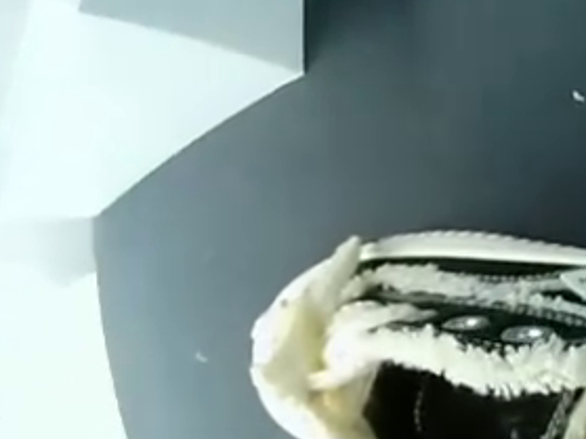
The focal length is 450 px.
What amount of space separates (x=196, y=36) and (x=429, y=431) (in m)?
0.201

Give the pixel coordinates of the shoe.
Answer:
(486,393)

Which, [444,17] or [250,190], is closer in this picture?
[444,17]

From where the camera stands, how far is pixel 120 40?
0.188 meters

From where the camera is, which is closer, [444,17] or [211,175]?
[444,17]

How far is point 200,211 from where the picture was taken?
33.5cm

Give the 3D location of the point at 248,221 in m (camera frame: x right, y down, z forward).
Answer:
(-0.029, 0.001, 0.291)

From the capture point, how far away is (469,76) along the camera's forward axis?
184 millimetres

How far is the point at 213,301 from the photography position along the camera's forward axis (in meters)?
0.323

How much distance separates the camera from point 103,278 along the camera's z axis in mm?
509

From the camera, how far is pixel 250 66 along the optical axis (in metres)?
0.238

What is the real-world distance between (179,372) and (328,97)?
262 millimetres

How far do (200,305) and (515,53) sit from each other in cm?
27.2

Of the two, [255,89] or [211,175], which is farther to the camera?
[211,175]

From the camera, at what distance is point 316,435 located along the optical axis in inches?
5.14

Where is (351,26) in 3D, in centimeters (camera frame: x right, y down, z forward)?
(2.5, -11.0, 23.7)

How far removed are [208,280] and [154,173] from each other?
0.424 ft

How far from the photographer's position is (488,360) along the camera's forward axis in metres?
0.078
